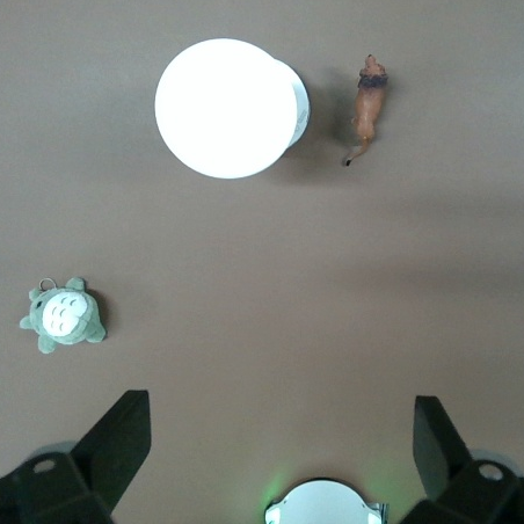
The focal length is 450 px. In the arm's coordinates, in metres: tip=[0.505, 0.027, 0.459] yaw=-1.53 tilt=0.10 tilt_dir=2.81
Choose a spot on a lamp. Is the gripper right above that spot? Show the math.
Lamp: at (231, 103)
Where the gripper would land: (316, 233)
Gap right in the picture ≈ -0.061 m
Gap up in the picture ≈ 0.143 m
Picture right, in the arm's axes = (cos(yaw), sin(yaw)) = (cos(-1.53), sin(-1.53)) = (0.041, -0.999)
Picture up, in the arm's axes = (-sin(yaw), cos(yaw)) = (0.999, 0.041)
Move = gap right · picture right + gap up · picture up = -0.061 · (0.041, -0.999) + 0.143 · (0.999, 0.041) = (0.140, 0.067) m
Goal = tip + move = (0.505, 0.027) + (0.140, 0.067) = (0.645, 0.094) m
Length of the move = √(0.140² + 0.067²) = 0.155 m
Lined up (within 0.02 m)? 0.155 ≥ 0.02, so no
